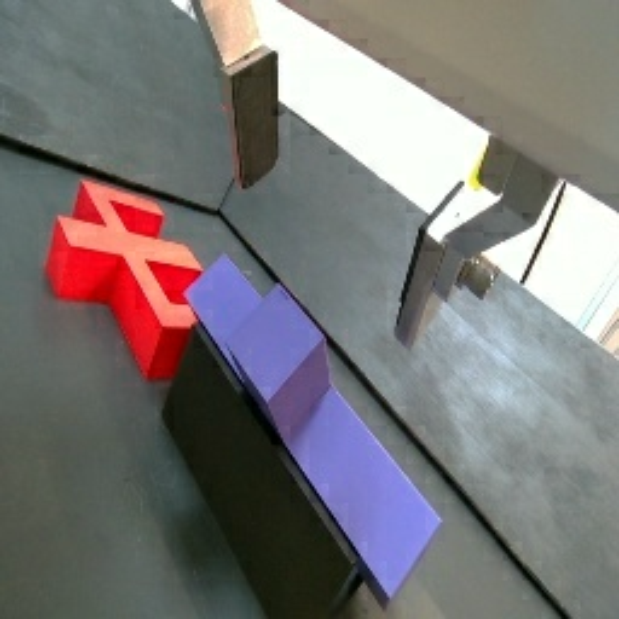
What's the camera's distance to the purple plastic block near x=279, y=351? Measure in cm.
15.1 cm
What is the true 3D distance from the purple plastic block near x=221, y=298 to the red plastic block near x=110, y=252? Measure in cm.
9.4 cm
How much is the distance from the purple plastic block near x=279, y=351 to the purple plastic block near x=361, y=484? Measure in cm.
5.4 cm
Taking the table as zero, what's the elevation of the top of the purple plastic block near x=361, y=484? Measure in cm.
7.1 cm
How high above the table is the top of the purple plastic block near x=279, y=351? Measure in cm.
9.2 cm
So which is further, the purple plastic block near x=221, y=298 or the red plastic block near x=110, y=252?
the red plastic block
